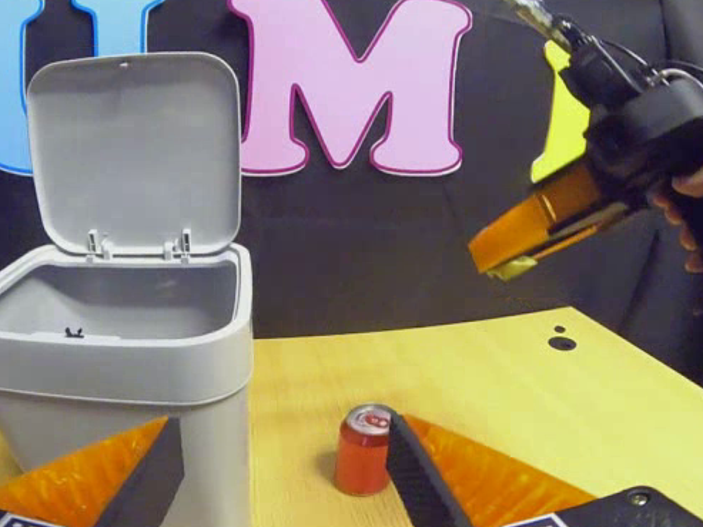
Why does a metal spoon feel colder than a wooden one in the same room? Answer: Metal conducts heat away from your hand faster than wood does.
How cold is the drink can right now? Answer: I can't tell its temperature from a photo.
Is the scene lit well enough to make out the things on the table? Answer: Yes, the table area is brightly lit and the objects on it are easy to make out, though the image is a little soft.
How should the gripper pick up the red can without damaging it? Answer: Close the fingers gently around its sides, using just enough force to lift it without denting the metal.
Give me the difference in range between the spot at (354, 100) and the grey bin at (111, 390), the first being farther. Answer in centimeters. Leave out the unit. Answer: 37.6
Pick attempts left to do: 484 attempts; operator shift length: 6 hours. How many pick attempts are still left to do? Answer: 484 attempts.
